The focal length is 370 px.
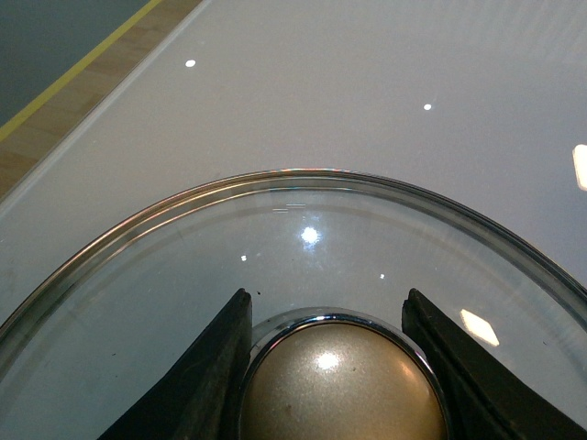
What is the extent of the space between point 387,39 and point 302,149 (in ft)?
0.46

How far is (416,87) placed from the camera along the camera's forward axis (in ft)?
0.83

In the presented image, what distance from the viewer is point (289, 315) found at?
0.09 meters

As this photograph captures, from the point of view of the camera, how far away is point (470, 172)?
209mm

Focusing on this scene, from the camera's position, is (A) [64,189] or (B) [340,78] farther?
(B) [340,78]

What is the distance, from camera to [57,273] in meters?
0.15

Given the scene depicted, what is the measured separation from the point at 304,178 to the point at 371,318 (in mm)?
115

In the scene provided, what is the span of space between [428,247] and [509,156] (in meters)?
0.10

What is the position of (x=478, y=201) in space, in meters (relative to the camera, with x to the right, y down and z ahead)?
(0.101, -0.014, 0.198)

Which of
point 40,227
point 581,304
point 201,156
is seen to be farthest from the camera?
point 201,156

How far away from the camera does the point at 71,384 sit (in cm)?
14.3

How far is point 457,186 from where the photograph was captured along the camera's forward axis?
20.2 cm

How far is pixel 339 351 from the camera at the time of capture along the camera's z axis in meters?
0.08

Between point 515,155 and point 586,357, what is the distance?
0.390 feet

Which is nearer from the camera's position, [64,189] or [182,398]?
[182,398]

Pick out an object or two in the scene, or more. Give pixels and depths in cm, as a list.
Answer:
- lid knob [344,385]: 7.3 cm

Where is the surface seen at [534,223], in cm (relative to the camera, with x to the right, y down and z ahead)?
(12.6, -0.2, 18.9)

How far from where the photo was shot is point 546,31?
29.7 cm
